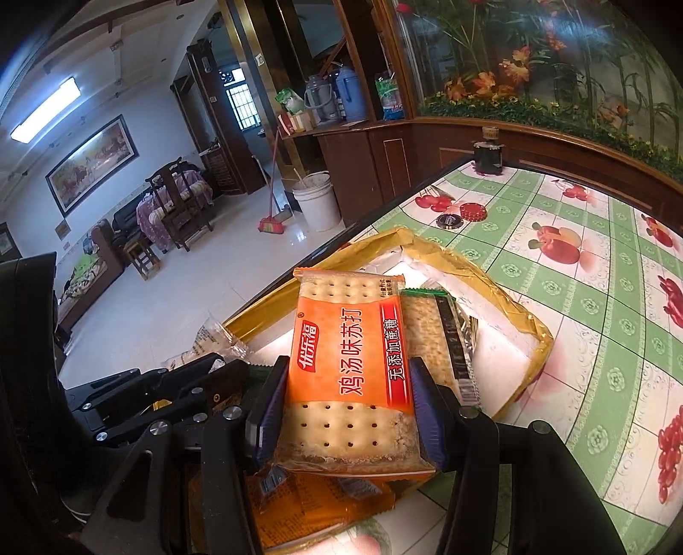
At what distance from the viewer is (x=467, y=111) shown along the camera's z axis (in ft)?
2.92

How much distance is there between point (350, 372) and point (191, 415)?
7.9 cm

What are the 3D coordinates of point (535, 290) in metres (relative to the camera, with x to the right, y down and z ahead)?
(0.183, -0.004, 0.211)

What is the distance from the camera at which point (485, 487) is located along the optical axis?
0.04m

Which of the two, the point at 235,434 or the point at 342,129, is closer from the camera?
the point at 235,434

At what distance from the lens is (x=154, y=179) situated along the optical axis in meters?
2.04

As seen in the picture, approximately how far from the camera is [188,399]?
0.343 feet

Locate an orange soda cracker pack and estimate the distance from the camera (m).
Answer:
(348, 350), 0.116 m

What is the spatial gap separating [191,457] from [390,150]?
1.44m

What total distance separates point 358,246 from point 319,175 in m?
1.84

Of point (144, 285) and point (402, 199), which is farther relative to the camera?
point (144, 285)

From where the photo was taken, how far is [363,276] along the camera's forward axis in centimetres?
15.2

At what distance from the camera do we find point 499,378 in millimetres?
165

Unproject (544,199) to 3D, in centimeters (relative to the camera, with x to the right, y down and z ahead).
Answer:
(31.5, -15.2, 31.5)

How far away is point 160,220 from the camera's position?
2.33m

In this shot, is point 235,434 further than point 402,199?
No

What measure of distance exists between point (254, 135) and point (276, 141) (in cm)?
257.7

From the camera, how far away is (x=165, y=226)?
94.87 inches
